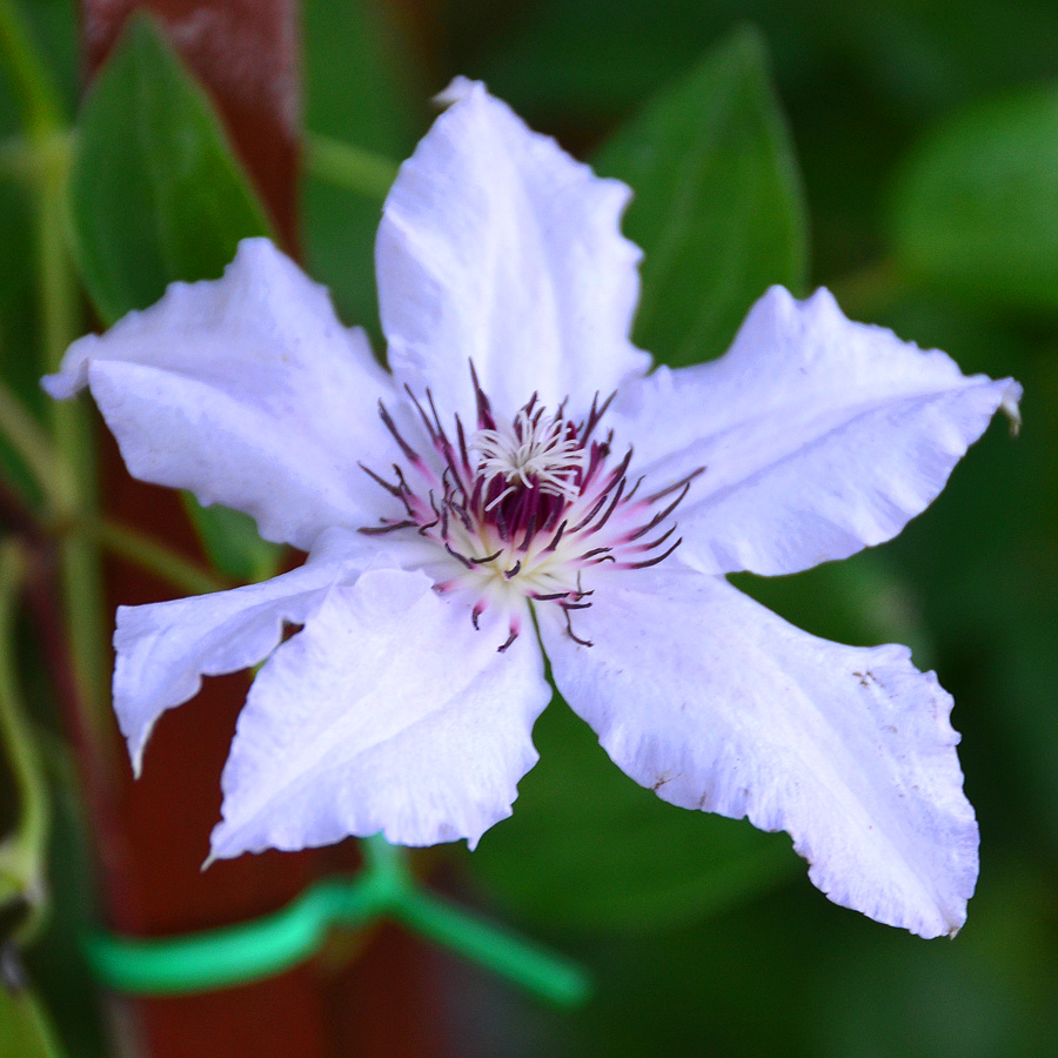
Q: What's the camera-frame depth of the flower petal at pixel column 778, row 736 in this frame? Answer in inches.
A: 8.2
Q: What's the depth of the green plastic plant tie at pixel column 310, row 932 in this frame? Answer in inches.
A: 10.9
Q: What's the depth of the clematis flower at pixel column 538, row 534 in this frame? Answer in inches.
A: 9.3
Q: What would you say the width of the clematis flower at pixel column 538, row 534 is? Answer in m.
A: 0.111
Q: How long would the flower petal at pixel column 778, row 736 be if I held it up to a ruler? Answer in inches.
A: 2.2
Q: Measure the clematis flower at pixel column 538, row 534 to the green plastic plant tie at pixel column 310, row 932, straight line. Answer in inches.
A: 3.1
